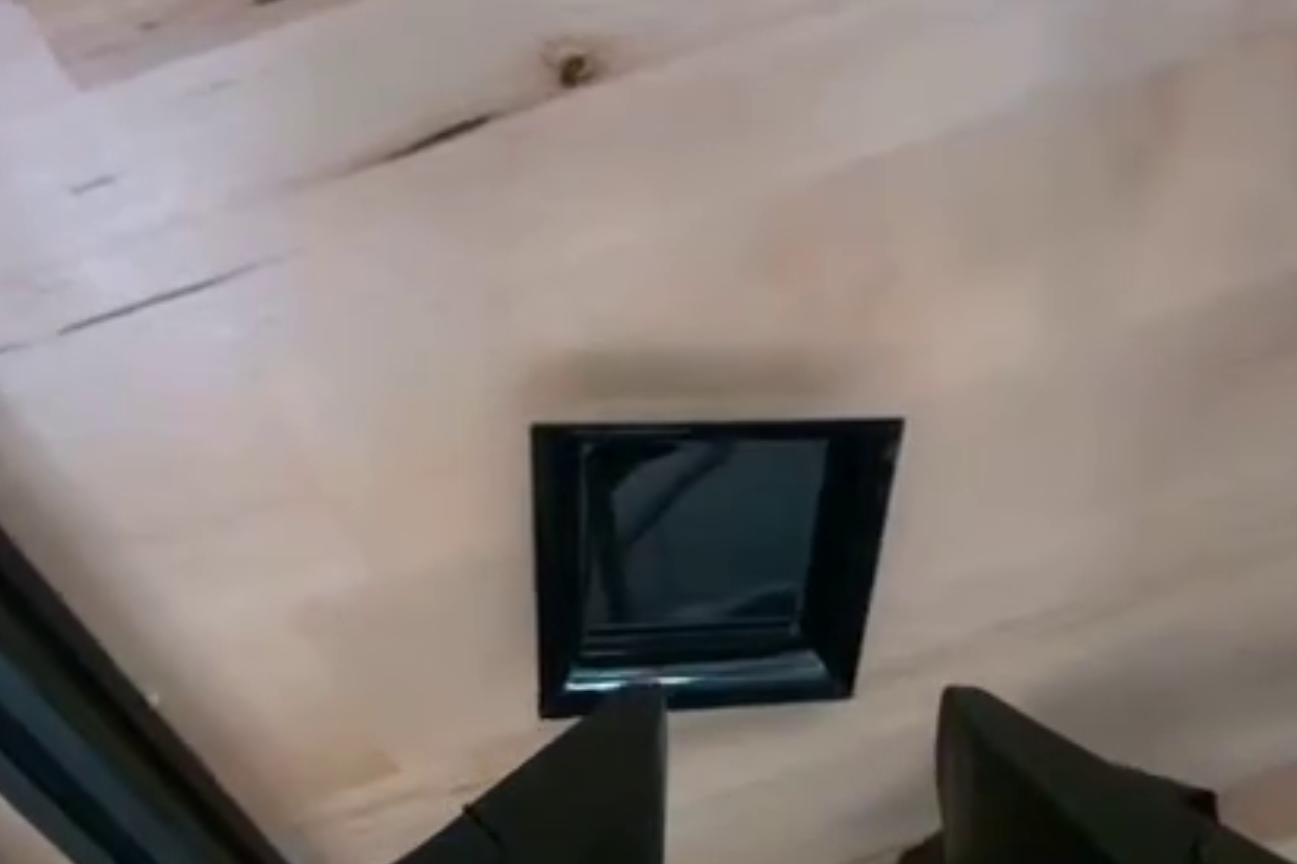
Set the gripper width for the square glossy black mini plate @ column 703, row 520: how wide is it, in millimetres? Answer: About 63 mm
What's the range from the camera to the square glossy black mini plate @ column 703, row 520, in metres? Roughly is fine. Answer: About 0.19 m
